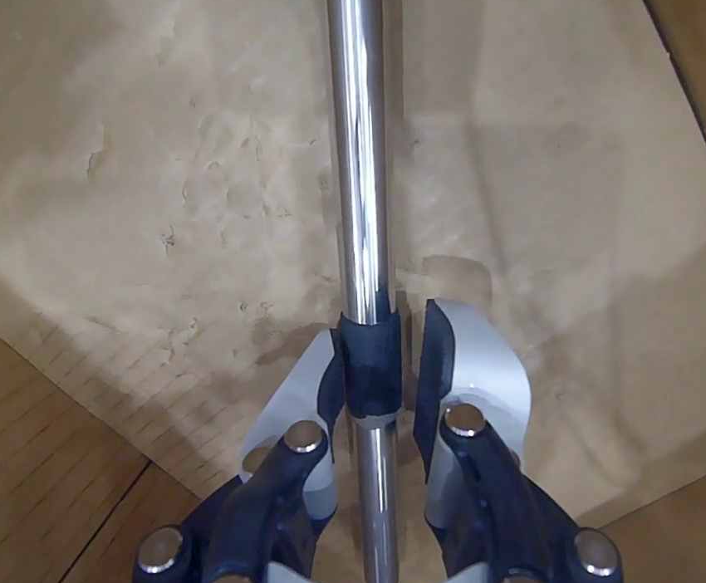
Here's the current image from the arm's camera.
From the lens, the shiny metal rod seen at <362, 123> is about 97 mm away.
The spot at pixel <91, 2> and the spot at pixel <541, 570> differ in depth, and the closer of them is the spot at pixel <541, 570>.
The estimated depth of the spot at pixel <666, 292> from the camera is 123 mm.
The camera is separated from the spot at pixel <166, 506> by 156 mm.
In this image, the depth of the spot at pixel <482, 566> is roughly 60 mm.
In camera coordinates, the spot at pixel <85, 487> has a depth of 139 mm.
